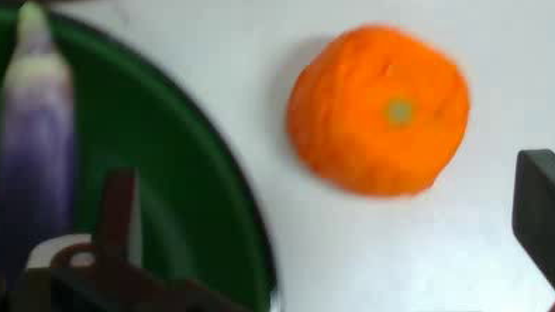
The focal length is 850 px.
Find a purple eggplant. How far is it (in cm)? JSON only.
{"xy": [27, 211], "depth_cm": 26.7}
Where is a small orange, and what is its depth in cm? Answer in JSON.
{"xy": [378, 108], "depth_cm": 27.6}
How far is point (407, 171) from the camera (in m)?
0.274
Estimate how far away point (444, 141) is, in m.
0.277
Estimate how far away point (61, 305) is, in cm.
13.2
